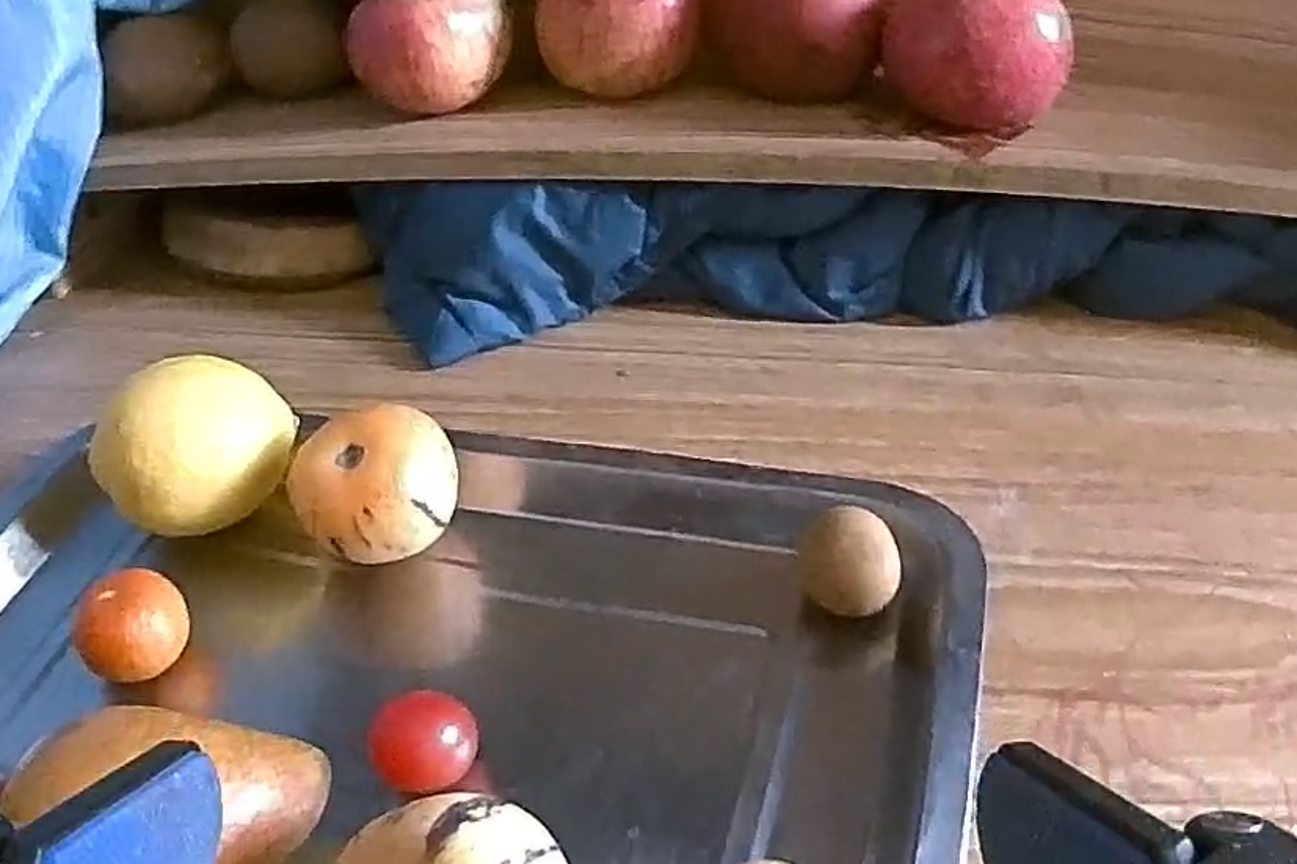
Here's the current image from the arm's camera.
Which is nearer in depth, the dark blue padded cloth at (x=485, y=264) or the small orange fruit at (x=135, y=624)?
the small orange fruit
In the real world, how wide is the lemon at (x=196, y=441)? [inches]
around 2.3 in
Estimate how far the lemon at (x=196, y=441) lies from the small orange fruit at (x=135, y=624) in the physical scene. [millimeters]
around 66 mm
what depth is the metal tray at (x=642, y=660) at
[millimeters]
around 300 mm
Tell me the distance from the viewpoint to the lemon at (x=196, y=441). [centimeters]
around 33.7 cm
